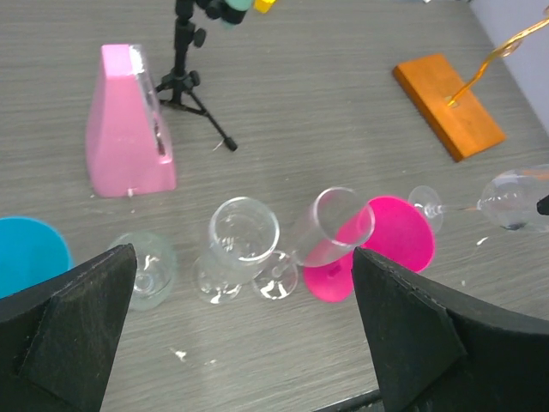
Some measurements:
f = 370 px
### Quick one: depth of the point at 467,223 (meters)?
Depth: 0.62 m.

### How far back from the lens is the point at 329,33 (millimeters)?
The camera is 716 mm from the point at 329,33.

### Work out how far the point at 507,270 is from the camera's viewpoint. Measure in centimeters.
Maybe 61 cm.

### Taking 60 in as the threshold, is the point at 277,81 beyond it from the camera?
No

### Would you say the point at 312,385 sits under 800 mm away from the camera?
Yes

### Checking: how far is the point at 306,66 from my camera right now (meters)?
0.66 m from the camera.

